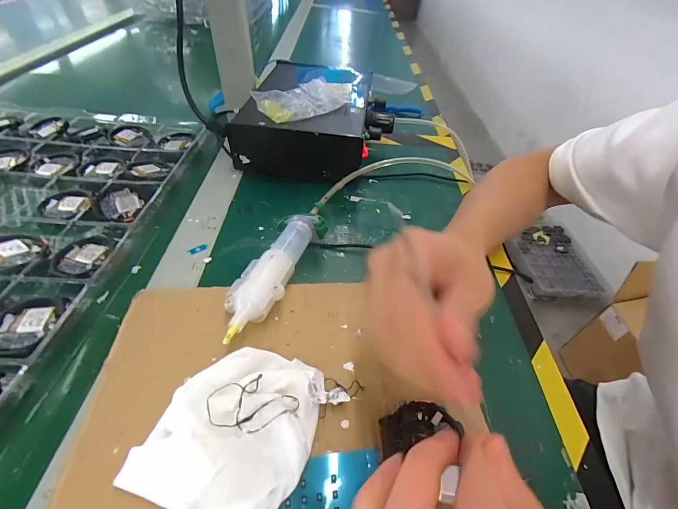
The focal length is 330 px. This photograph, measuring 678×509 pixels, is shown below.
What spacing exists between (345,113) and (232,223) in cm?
19.5

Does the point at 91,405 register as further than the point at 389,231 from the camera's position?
No

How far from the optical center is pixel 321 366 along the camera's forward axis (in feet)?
0.76

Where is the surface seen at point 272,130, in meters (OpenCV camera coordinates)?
(-0.073, -0.138, 0.376)

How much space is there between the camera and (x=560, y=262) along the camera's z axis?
1358mm

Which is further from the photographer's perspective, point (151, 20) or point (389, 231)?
point (151, 20)

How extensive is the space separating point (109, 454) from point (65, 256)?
19.6 centimetres

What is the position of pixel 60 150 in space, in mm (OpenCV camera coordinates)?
(-341, -127, 423)

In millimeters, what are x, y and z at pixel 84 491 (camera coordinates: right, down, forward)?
(-135, 126, 179)

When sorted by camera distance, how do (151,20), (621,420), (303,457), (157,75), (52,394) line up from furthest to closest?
(157,75) > (151,20) > (621,420) > (52,394) > (303,457)

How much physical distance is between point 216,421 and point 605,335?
123.2 centimetres

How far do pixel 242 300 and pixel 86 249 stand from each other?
0.18 meters

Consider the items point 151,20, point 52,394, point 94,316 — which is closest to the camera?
point 52,394

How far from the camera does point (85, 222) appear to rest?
330mm

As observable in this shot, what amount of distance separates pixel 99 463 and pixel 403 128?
50.6 cm

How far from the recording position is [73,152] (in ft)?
1.38

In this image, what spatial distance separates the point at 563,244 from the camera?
1395 mm

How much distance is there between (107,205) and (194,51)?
840mm

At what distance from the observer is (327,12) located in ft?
3.76

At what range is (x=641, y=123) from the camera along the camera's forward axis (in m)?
0.29

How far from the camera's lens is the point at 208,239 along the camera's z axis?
33.3 centimetres

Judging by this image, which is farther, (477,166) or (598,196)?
(477,166)

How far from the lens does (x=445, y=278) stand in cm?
17.8
